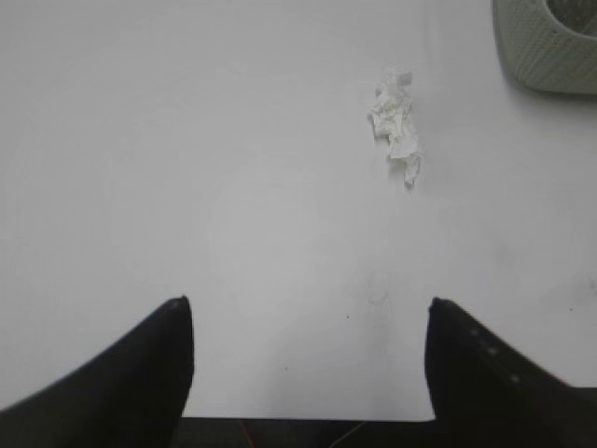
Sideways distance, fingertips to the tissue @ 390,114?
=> Right: 2.8 inches
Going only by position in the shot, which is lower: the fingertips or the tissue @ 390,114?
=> The fingertips
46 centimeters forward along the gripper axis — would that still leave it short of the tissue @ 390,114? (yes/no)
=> No
